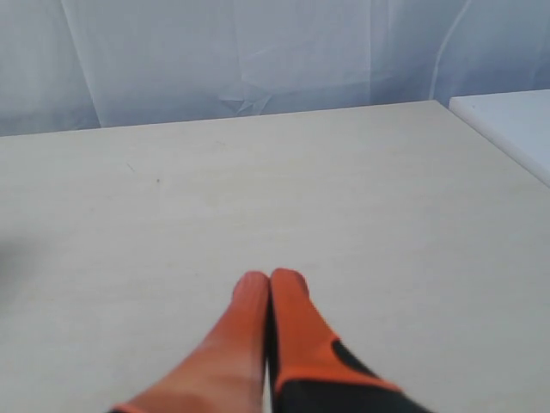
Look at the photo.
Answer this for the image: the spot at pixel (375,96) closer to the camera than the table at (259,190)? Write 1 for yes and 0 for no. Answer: 0
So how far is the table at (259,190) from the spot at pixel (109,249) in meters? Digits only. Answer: 0.172
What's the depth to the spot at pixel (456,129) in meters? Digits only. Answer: 0.597
